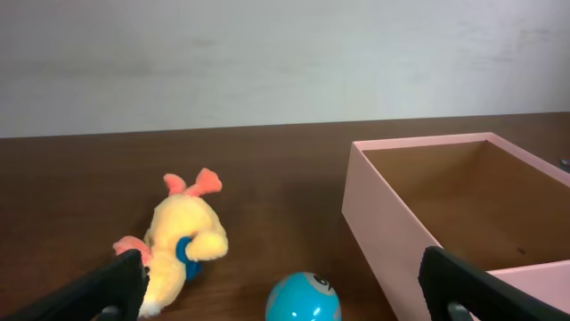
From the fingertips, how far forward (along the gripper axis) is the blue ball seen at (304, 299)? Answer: 0.072 metres
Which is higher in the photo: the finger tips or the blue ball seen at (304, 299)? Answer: The finger tips
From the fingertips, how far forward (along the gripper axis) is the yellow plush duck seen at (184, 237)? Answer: 0.138 metres
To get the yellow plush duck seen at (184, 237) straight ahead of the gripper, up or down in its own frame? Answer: Down
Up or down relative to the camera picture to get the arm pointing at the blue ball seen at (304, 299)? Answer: Down
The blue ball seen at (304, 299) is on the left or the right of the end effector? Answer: Right
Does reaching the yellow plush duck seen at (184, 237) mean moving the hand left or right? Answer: Left
